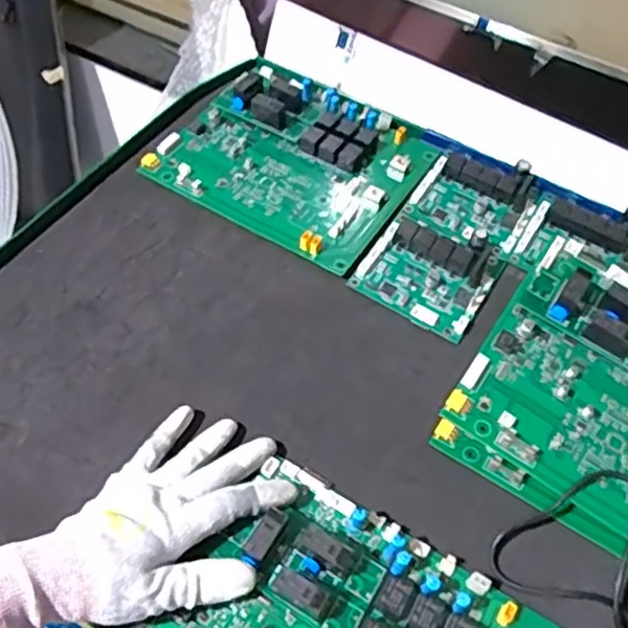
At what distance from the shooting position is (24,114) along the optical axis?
1.27 metres

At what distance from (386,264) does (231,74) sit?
0.26 metres

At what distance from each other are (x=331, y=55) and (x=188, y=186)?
485 millimetres

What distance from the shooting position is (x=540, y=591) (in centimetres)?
39.0

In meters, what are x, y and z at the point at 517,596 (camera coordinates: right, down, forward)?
(0.119, 0.164, 0.390)

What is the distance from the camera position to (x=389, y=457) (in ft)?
1.42

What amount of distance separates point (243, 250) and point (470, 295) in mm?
175

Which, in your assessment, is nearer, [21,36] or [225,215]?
[225,215]

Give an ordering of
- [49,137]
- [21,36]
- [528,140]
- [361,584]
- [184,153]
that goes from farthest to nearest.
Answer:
[49,137]
[21,36]
[528,140]
[184,153]
[361,584]

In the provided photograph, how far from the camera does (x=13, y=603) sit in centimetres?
30.9

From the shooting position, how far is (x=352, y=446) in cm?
43.8

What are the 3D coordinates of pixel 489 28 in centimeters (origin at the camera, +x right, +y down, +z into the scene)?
(22.5, -36.7, 86.0)

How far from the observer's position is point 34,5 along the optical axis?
111.8 centimetres

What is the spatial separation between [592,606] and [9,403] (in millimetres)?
382

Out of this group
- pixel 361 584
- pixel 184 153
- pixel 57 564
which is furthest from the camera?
pixel 184 153

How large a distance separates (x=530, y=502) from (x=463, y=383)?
0.09 metres

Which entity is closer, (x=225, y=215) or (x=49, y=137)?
(x=225, y=215)

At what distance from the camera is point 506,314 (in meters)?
0.46

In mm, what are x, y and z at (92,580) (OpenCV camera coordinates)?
(-109, 132, 330)

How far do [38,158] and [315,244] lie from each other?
1021mm

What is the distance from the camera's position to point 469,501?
418 mm

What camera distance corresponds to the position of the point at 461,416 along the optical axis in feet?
1.37

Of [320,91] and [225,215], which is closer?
[225,215]
